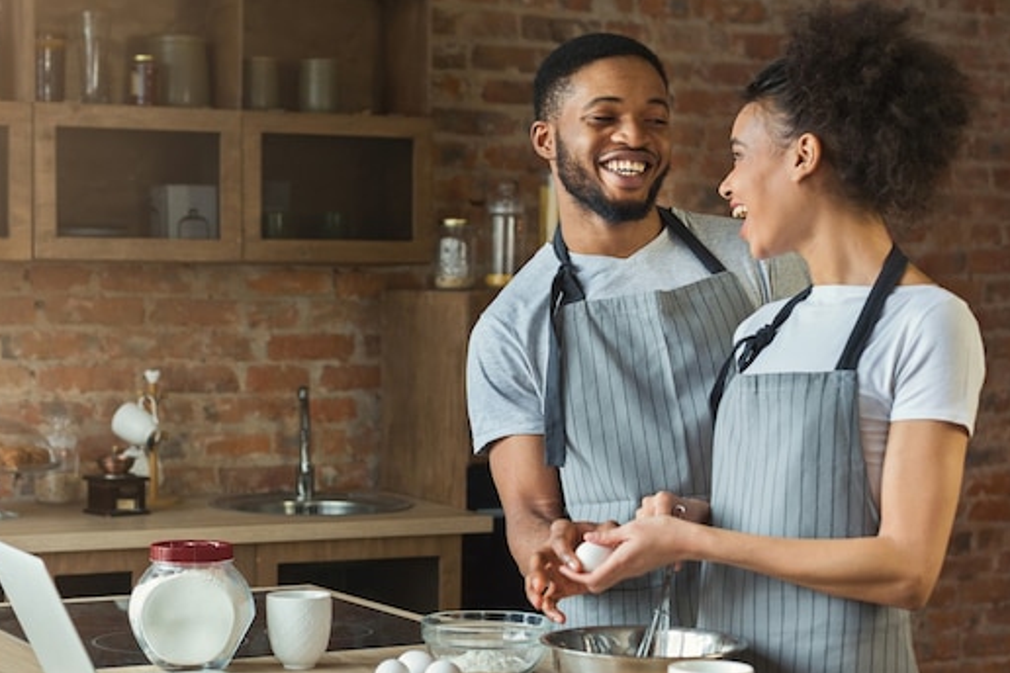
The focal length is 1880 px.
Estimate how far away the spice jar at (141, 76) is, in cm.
485.5
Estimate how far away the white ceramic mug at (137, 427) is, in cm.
491.8
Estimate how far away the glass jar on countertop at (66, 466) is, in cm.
492.6
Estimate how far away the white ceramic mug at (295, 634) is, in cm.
260.7
